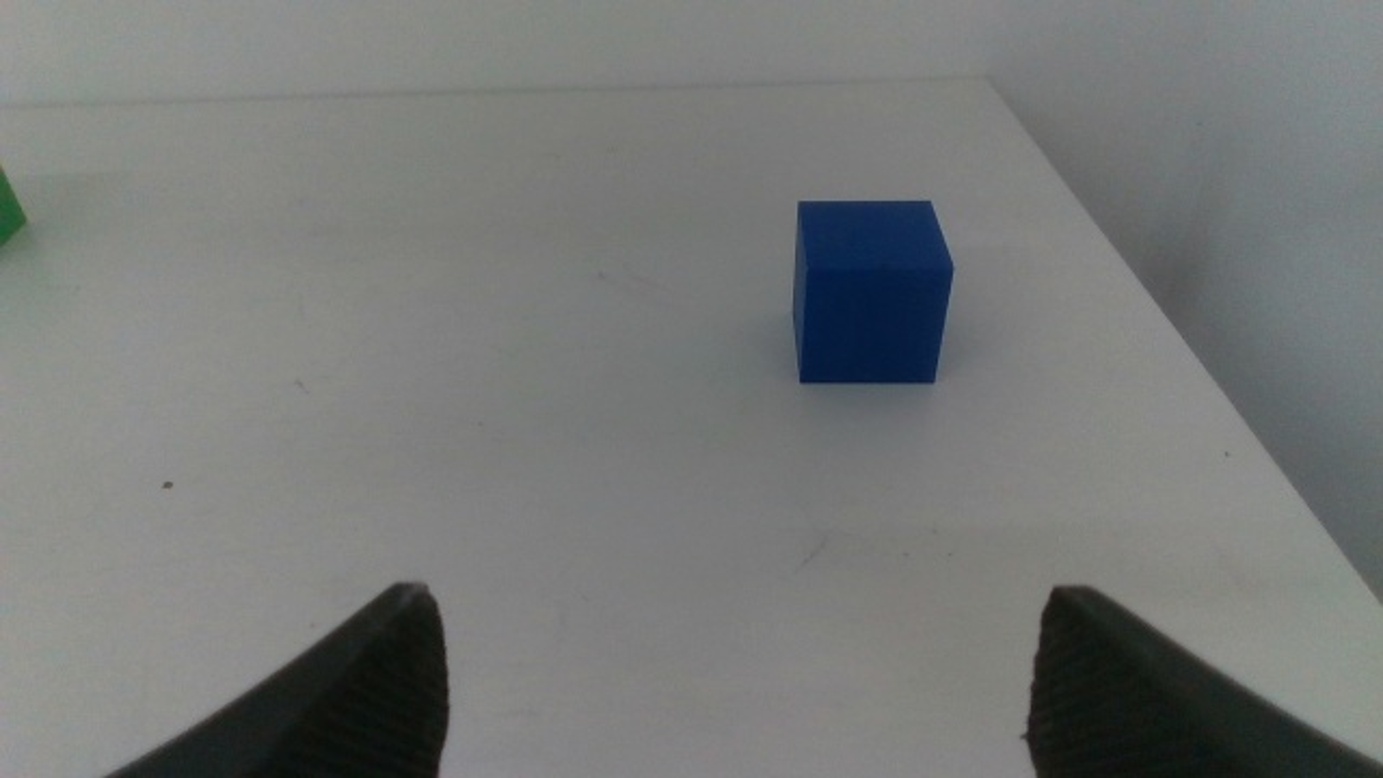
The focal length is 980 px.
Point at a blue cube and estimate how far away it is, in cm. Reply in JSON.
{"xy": [871, 284], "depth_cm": 34.4}
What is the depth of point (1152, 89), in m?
0.614
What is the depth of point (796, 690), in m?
0.265
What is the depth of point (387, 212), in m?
0.482
